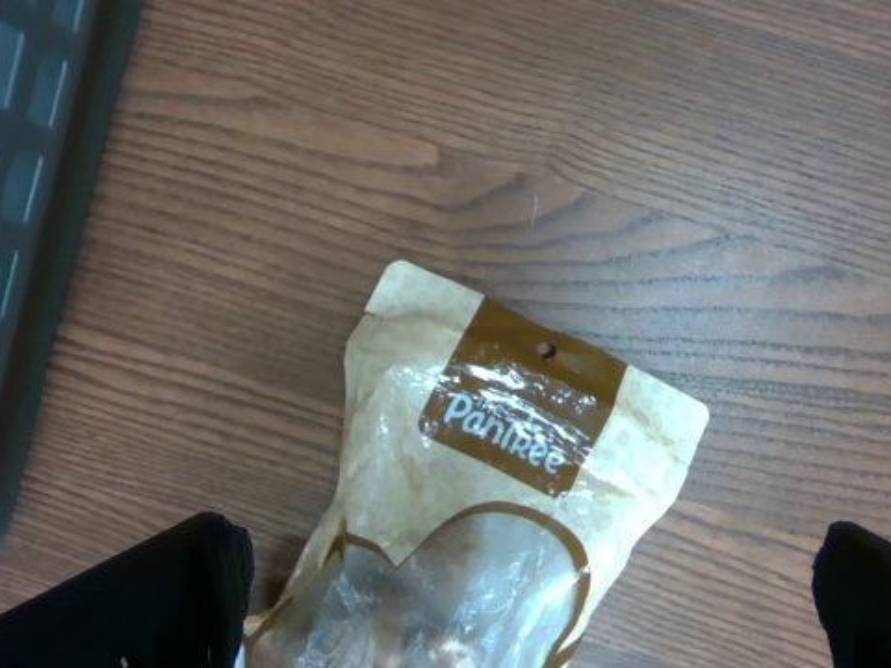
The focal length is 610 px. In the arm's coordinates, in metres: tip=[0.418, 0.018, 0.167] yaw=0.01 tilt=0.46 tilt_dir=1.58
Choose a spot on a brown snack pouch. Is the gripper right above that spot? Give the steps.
Brown snack pouch: at (520, 446)
Spot straight below the gripper: (521, 419)
Gap right in the picture ≈ 0.000 m
Gap up in the picture ≈ -0.011 m
Picture right, in the arm's axes = (cos(yaw), sin(yaw)) = (cos(0.01), sin(0.01)) = (1.000, 0.010)
Picture up, in the arm's axes = (-sin(yaw), cos(yaw)) = (-0.010, 1.000)
Move = gap right × picture right + gap up × picture up = 0.000 × (1.000, 0.010) + (-0.011) × (-0.010, 1.000) = (0.000, -0.011) m
Goal = tip + move = (0.418, 0.018) + (0.000, -0.011) = (0.418, 0.007) m
Length of the move = √(0.000² + (-0.011)²) = 0.011 m
Lined up (within 0.02 m)? 0.011 < 0.02, so yes
